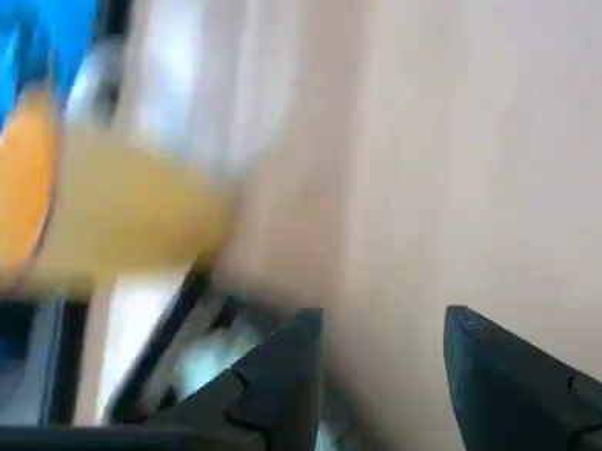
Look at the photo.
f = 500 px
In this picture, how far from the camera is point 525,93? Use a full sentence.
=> The picture puts point 525,93 at a depth of 18.4 cm.
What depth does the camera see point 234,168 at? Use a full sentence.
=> Point 234,168 sits 29.2 cm from the camera.
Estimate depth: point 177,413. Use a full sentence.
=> From the viewpoint of this photo, point 177,413 is 6.2 cm away.
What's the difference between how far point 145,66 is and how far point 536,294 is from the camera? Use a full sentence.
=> How much farther point 145,66 is than point 536,294 from the camera: 20.8 cm.
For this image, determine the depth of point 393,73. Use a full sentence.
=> The z-distance from the camera to point 393,73 is 22.6 cm.
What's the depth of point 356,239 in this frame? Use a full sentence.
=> Relative to the camera, point 356,239 sits at a depth of 22.6 cm.
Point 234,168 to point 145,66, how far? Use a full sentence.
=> As the crow flies, point 234,168 to point 145,66 is 14.4 cm.
